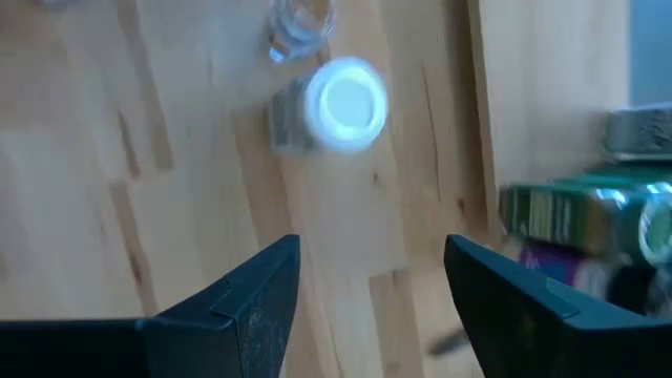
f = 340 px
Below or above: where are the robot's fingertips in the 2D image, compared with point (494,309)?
above
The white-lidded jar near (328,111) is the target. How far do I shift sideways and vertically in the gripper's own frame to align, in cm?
1.8 centimeters left, 3.3 centimeters up
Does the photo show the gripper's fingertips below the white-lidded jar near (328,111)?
yes
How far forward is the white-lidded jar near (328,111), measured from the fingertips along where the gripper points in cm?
7.2 centimeters
